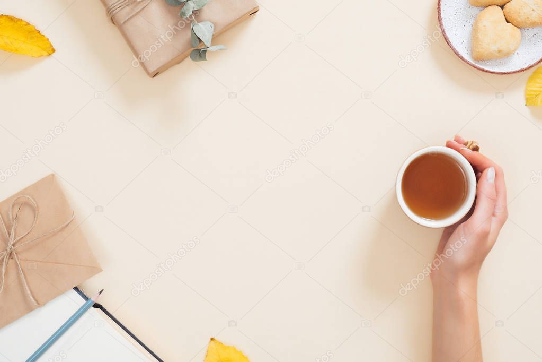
the white ceramic cup at pixel (469, 187) measured width - 3.4in
true width of the heart-shaped cookie at pixel (494, 35) - 2.1in
